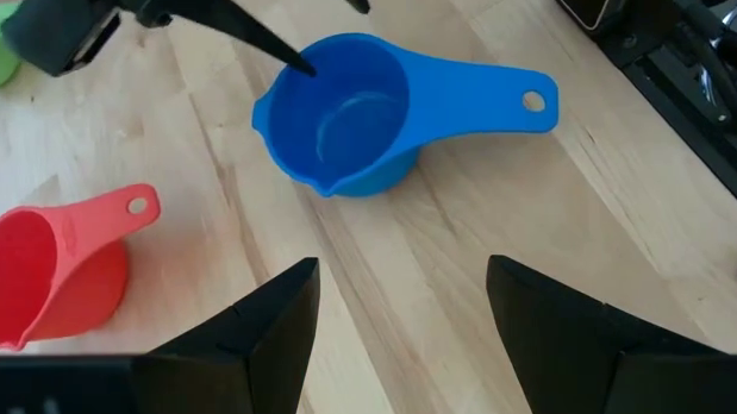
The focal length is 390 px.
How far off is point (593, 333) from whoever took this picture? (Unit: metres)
about 0.063 metres
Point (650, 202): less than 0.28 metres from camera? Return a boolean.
true
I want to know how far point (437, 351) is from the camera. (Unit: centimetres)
about 19.2 centimetres
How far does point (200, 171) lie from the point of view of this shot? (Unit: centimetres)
about 27.1 centimetres
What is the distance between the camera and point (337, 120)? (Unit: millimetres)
about 237 millimetres
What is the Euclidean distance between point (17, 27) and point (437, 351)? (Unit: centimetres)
about 21.4 centimetres
